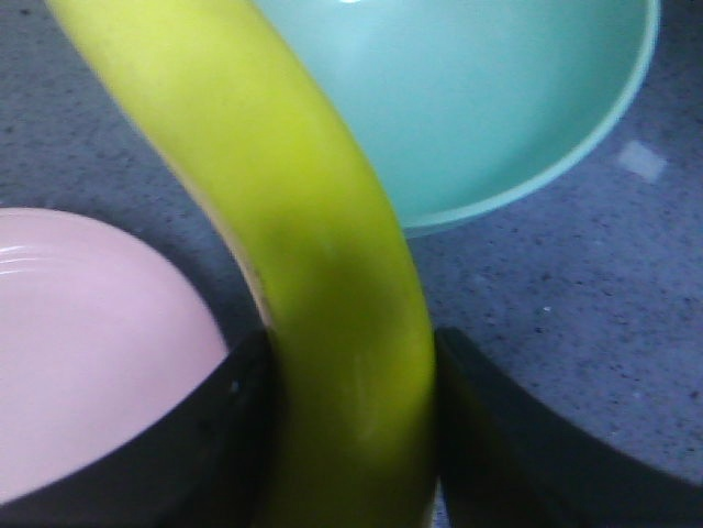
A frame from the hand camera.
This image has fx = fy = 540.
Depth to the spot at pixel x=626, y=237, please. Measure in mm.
262
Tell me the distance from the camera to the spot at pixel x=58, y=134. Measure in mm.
259
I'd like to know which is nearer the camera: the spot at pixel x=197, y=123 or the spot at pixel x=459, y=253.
spot at pixel x=197, y=123
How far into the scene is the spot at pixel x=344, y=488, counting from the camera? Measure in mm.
94
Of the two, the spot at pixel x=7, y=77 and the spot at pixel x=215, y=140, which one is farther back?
spot at pixel x=7, y=77
